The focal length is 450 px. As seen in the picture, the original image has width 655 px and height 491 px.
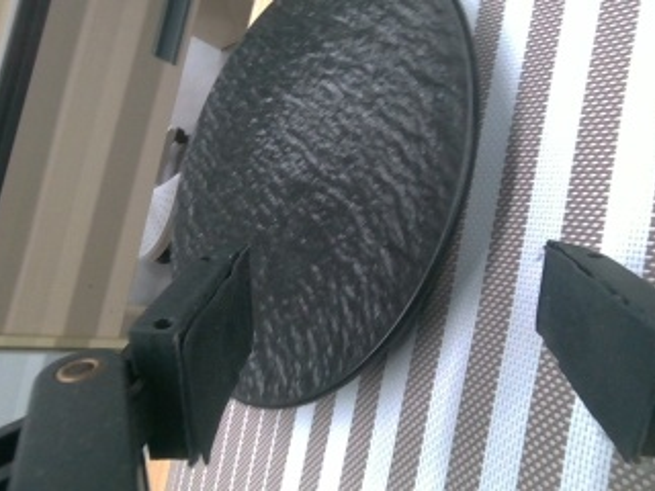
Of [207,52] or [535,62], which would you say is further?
[207,52]

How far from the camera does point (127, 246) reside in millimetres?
1248

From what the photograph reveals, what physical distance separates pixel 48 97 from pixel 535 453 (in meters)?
1.26

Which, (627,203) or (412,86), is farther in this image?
(412,86)

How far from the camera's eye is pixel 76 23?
43.21 inches

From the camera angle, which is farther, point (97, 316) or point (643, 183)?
point (97, 316)

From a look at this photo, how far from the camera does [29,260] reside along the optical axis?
3.572 ft

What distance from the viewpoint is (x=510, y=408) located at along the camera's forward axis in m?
0.13

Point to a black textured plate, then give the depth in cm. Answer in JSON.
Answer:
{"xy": [326, 172], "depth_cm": 20.2}

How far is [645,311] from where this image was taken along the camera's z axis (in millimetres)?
66

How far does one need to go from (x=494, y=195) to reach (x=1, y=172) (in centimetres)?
90.8

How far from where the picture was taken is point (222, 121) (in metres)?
0.27

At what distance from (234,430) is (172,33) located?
1.29m

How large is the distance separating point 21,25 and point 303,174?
85.6 cm

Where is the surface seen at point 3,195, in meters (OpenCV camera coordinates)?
(-0.735, -0.114, 1.042)

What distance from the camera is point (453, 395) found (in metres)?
0.14

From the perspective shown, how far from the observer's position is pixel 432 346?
0.15 meters

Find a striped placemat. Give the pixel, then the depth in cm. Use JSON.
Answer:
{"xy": [580, 123], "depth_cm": 13.0}

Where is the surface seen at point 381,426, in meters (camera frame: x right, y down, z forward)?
(0.020, 0.067, 0.163)
